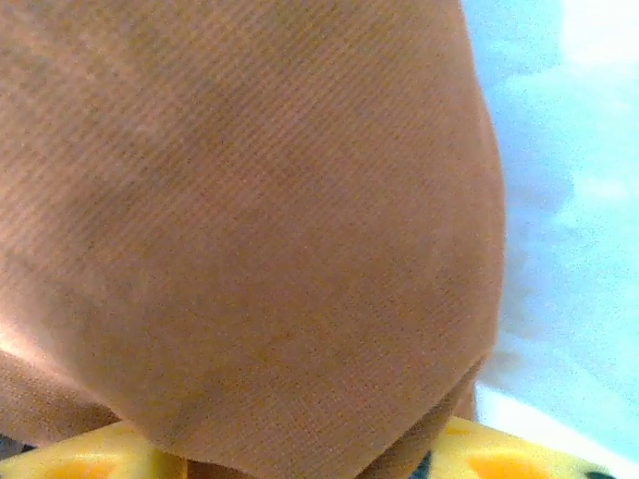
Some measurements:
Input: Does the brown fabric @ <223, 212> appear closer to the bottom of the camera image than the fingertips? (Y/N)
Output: N
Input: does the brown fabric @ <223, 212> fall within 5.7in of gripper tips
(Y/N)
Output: Y
